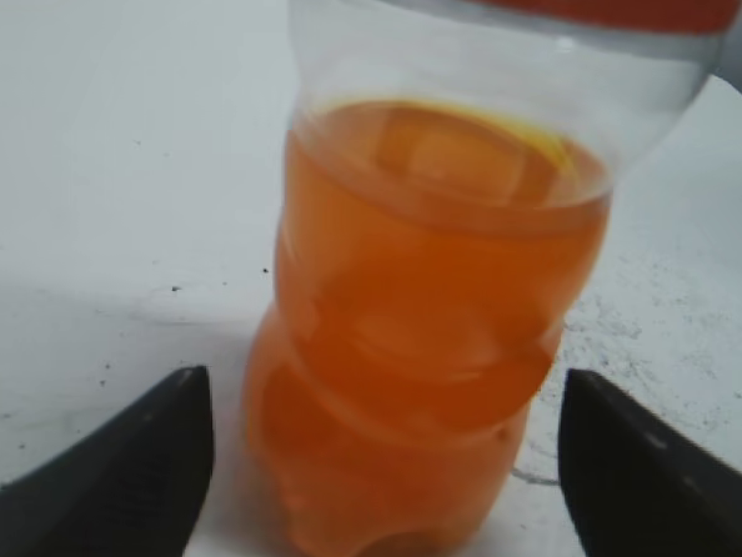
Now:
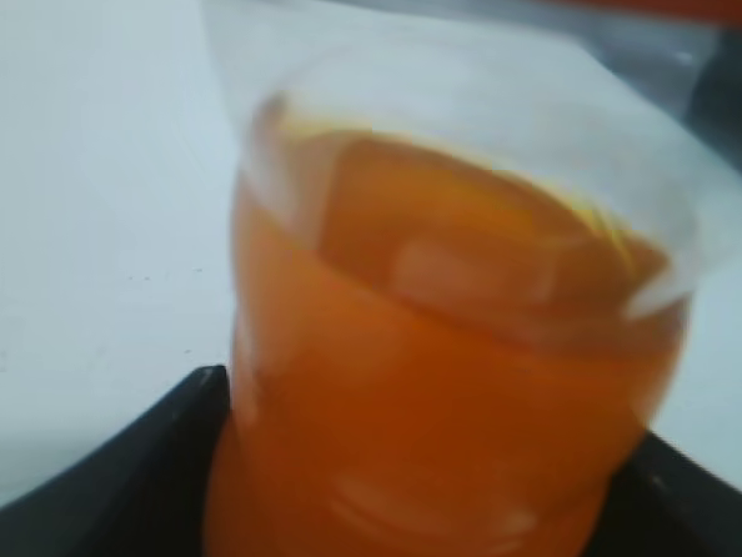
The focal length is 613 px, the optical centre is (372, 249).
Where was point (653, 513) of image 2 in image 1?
on the gripper
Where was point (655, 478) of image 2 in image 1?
on the gripper
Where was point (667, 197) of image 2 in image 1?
out of view
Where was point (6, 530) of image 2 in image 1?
on the gripper
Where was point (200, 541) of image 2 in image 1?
on the gripper
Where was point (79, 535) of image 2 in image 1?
on the gripper
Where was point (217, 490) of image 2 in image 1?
on the gripper
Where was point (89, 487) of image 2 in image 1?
on the gripper
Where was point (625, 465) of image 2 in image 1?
on the gripper
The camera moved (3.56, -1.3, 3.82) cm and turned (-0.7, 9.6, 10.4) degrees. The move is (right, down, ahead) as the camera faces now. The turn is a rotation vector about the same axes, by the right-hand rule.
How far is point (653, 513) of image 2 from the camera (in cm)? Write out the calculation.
Match in image 1: it moves with the camera, so can't triangulate
Depth: about 7.5 cm
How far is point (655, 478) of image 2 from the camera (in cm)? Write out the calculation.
Match in image 1: it moves with the camera, so can't triangulate
Depth: about 8.0 cm
